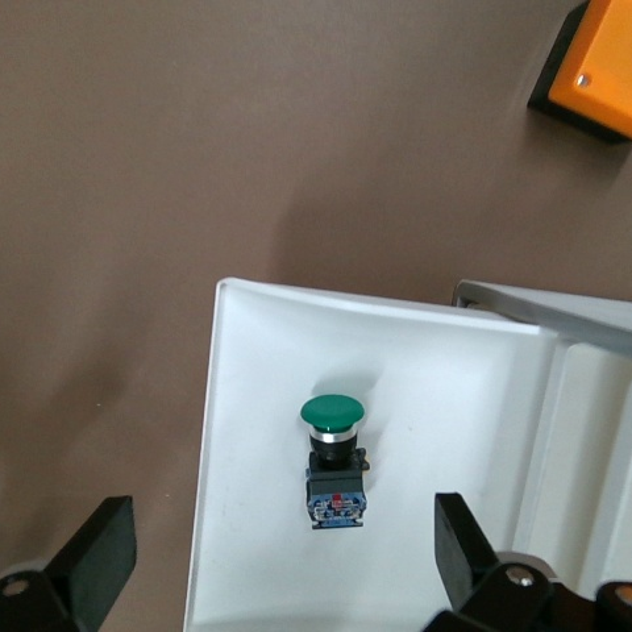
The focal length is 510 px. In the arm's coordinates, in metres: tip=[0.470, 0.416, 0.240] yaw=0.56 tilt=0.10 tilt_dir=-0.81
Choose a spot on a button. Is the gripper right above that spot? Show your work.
Button: pixel (335, 461)
Where the gripper would land: (292, 361)
Error right in the picture ~ 0.025 m
Error up in the picture ~ -0.057 m
Picture right, in the arm's axes = (cos(yaw), sin(yaw)) = (cos(0.56), sin(0.56)) = (0.847, 0.531)
Picture up, in the arm's axes = (-sin(yaw), cos(yaw)) = (-0.531, 0.847)
Move = error right * picture right + error up * picture up = 0.025 * (0.847, 0.531) + (-0.057) * (-0.531, 0.847) = (0.051, -0.035) m
Target = tip + move = (0.470, 0.416) + (0.051, -0.035) = (0.521, 0.381) m
Length of the move = sqrt(0.051**2 + (-0.035)**2) = 0.062 m
Lined up (within 0.02 m)? 0.062 >= 0.02, so no
